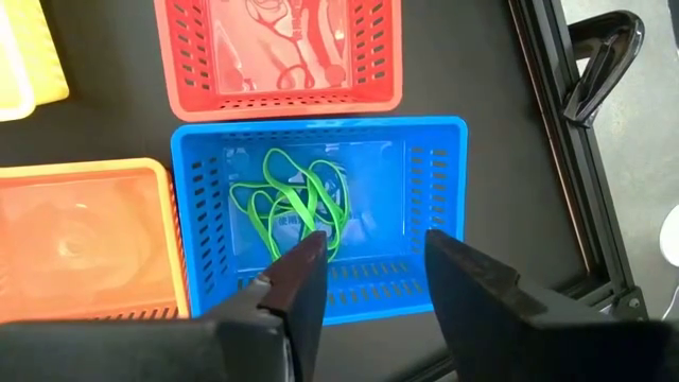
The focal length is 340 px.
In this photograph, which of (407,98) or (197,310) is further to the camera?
(407,98)

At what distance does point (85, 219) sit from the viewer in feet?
0.70

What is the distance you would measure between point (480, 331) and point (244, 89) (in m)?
0.20

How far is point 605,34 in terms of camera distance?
0.793 ft

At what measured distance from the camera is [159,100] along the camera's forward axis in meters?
0.21

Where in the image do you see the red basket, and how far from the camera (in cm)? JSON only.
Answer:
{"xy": [278, 53], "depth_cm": 21.7}

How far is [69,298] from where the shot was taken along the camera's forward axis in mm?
219

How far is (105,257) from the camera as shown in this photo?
219 mm

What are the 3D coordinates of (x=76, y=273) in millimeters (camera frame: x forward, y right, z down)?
(218, -168, 52)

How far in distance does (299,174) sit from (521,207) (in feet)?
0.58

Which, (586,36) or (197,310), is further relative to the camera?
(586,36)

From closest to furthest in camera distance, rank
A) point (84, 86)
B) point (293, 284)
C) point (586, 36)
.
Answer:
point (293, 284) < point (84, 86) < point (586, 36)

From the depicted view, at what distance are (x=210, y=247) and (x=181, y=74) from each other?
95mm

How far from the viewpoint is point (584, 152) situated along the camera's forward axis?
0.26 m

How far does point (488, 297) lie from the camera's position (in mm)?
67

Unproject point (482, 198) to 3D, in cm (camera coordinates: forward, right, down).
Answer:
(26.6, 11.0, 0.6)

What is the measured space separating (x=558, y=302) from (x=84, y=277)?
26.0 centimetres

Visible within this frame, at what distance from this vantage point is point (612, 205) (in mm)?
271
